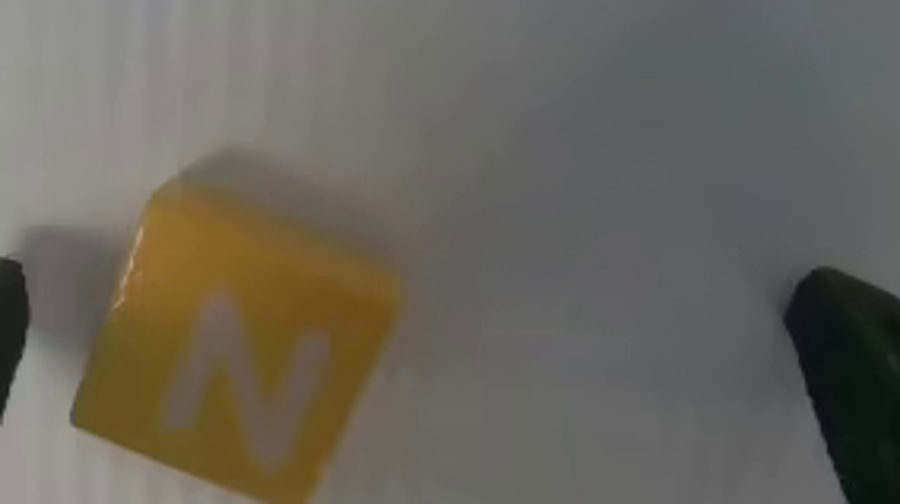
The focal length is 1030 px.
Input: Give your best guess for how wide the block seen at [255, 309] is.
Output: 29 millimeters
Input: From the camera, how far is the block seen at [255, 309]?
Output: 112 millimeters
